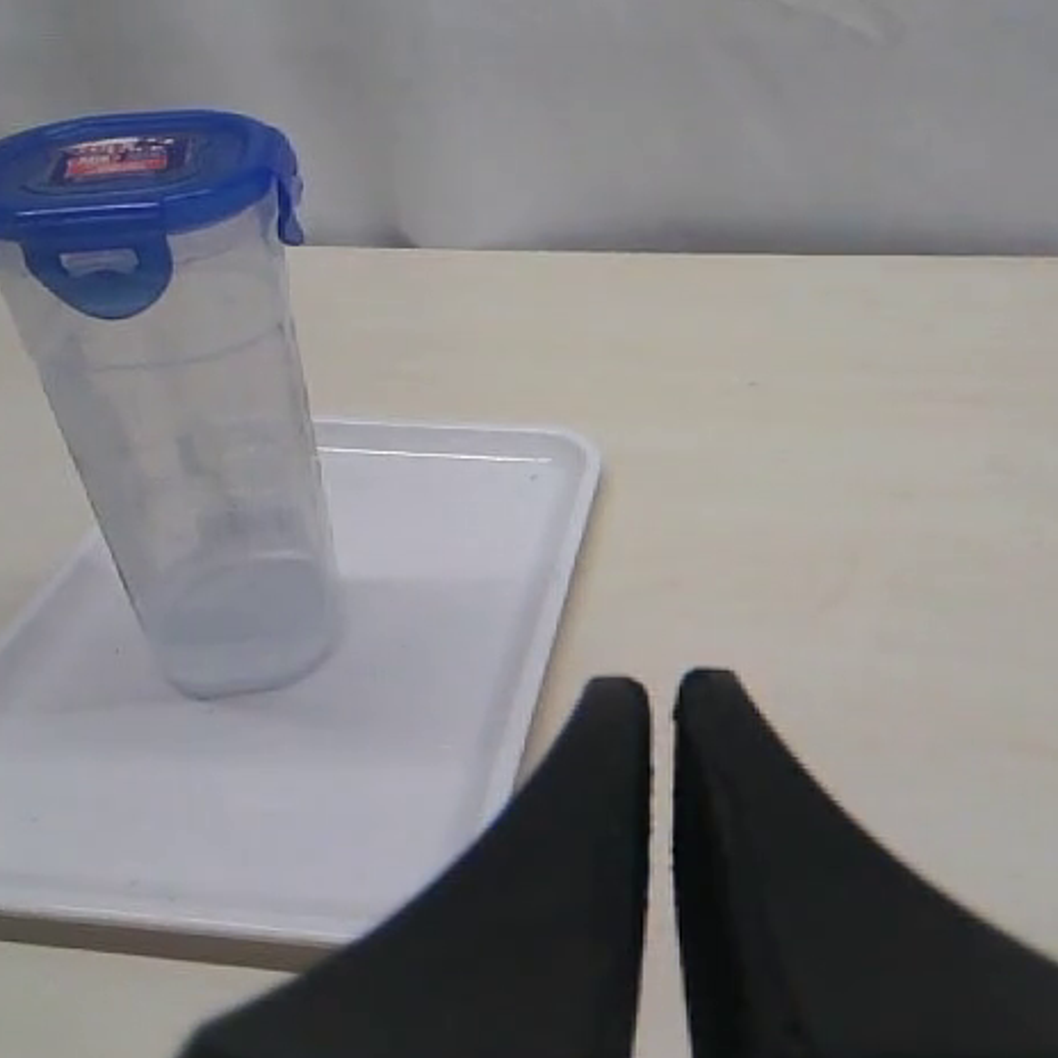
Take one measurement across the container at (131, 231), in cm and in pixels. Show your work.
True size ~ 17.7 cm
Opposite edges: (112, 117), (163, 671)
Apparent size = sqrt((163 - 112)**2 + (671 - 117)**2) = 556 px
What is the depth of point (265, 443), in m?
0.344
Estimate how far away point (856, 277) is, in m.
0.662
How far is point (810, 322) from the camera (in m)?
0.616
